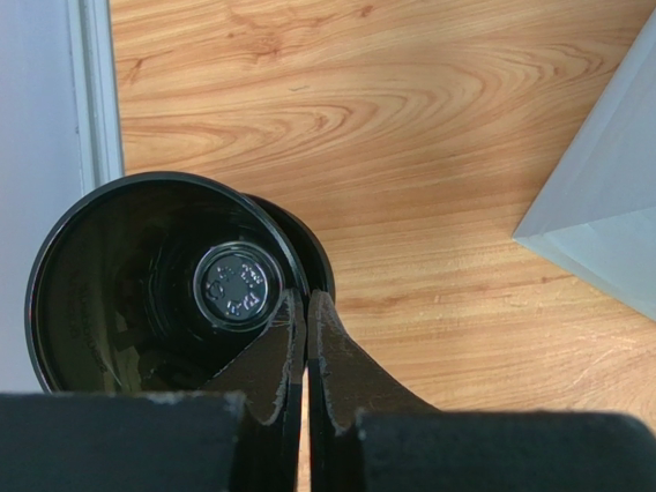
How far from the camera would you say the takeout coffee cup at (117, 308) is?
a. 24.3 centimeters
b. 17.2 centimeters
b.
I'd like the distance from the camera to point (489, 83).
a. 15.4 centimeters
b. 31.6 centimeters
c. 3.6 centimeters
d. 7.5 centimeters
b.
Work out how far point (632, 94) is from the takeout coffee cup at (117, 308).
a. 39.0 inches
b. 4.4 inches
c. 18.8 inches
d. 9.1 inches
d.
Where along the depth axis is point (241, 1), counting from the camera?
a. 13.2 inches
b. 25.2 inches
a.
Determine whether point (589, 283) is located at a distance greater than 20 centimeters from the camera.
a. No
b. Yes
b.
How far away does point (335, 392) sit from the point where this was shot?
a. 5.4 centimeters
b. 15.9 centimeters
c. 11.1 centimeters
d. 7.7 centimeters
d.
